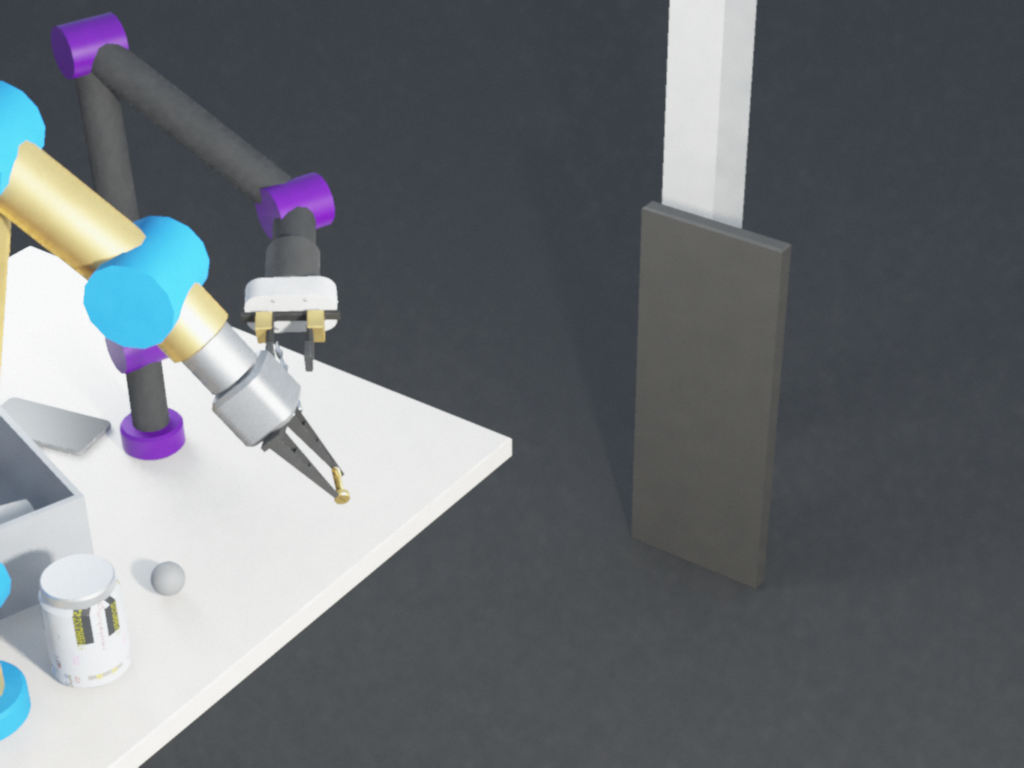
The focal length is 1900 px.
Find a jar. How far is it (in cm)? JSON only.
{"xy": [84, 621], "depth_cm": 200.8}
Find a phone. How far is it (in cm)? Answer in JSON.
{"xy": [56, 426], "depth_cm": 246.8}
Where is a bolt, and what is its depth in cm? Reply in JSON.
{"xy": [339, 487], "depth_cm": 175.1}
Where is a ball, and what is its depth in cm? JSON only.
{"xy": [168, 578], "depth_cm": 216.9}
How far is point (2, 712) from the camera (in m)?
1.984
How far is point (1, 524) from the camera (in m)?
2.113
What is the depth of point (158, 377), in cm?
237.5
